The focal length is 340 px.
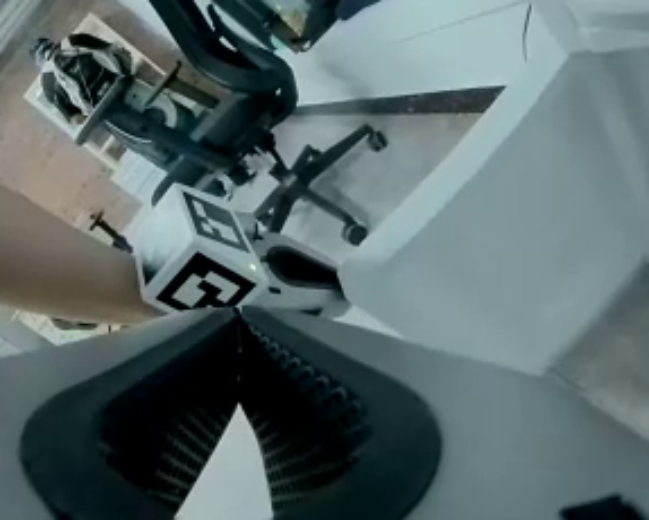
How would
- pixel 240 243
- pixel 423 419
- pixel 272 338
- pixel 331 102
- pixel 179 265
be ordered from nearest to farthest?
pixel 423 419, pixel 272 338, pixel 179 265, pixel 240 243, pixel 331 102

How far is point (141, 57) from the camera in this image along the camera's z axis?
2399 mm

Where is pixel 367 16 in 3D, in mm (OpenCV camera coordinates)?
(154, -658, 810)

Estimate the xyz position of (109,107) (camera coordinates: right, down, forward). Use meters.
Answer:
(-0.536, -0.359, 0.686)

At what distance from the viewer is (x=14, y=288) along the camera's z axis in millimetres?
209

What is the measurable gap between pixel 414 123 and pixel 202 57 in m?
0.709

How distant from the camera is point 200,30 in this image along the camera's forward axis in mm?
718

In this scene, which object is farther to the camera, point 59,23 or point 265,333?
point 59,23

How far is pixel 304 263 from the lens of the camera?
34.0cm

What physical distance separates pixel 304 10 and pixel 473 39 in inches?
37.95

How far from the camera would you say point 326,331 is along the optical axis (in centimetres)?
10.5

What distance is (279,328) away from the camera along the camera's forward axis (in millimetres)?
103

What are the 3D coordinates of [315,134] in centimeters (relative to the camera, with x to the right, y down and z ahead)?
(-2.9, -59.6, 159.3)

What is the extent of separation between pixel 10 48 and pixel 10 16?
341 mm

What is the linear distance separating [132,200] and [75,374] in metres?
3.288

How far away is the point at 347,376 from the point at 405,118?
118.2 centimetres

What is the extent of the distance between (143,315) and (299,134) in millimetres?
1642

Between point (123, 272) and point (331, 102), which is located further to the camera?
point (331, 102)

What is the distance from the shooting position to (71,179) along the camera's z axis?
2.593m

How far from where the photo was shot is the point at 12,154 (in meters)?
2.302

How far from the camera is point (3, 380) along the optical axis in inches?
2.18

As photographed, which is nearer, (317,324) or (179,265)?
(317,324)

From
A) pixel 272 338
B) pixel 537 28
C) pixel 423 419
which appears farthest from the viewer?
pixel 537 28
